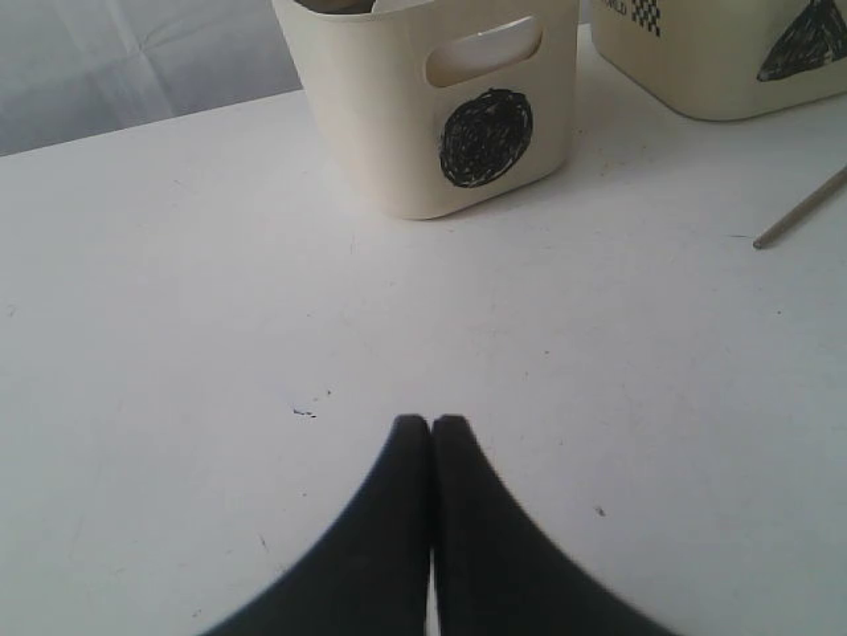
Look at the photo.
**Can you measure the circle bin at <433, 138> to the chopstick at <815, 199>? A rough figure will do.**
10 in

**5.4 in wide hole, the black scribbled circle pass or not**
yes

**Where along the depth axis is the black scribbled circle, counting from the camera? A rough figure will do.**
17 in

